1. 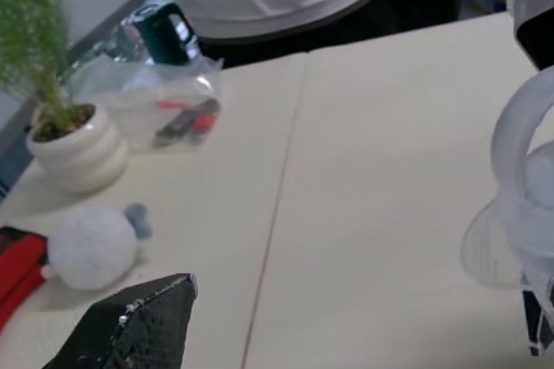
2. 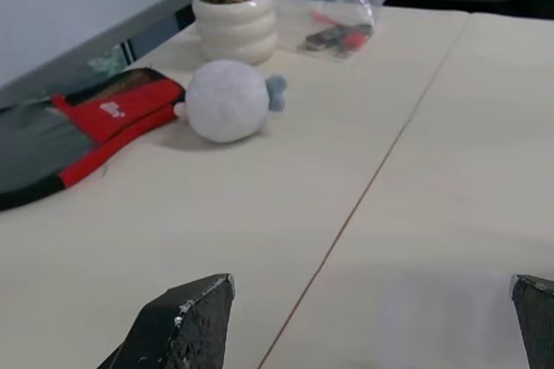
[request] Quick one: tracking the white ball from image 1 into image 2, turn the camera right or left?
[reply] right
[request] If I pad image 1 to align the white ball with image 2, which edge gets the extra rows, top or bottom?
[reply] bottom
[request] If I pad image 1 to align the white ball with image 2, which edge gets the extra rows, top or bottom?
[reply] bottom
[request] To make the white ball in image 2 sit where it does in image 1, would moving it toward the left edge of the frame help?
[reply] yes
